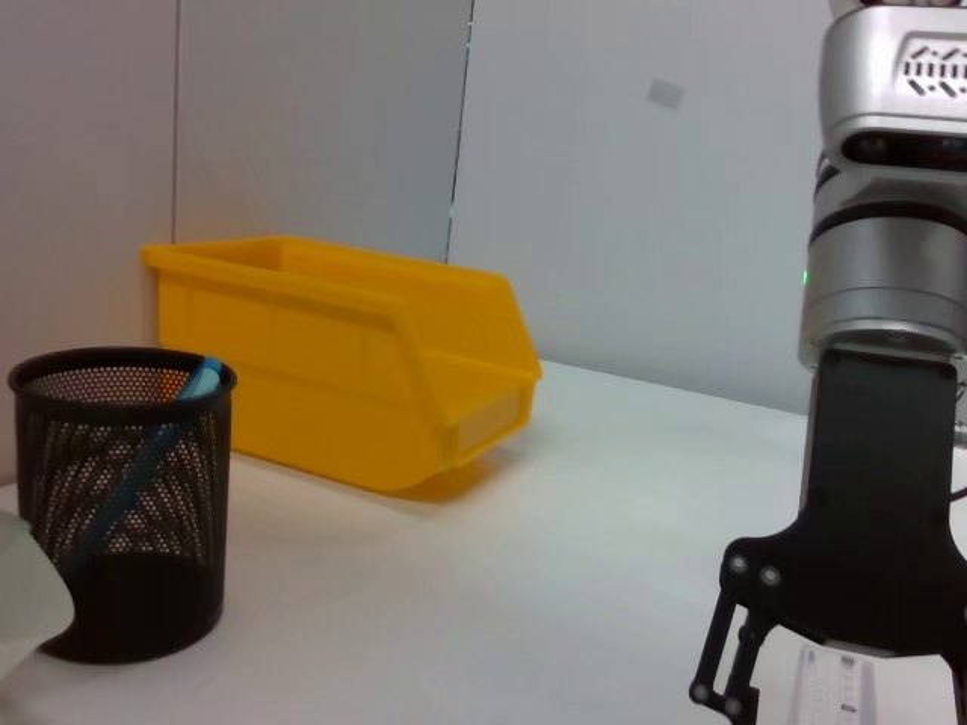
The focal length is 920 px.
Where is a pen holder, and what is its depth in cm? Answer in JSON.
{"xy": [123, 464], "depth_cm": 33.2}
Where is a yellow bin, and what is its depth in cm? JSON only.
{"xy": [384, 366], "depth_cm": 50.2}
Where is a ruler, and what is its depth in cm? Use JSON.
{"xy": [834, 680], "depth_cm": 39.9}
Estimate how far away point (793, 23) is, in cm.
79.2
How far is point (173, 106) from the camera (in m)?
0.556
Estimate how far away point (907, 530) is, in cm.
27.0
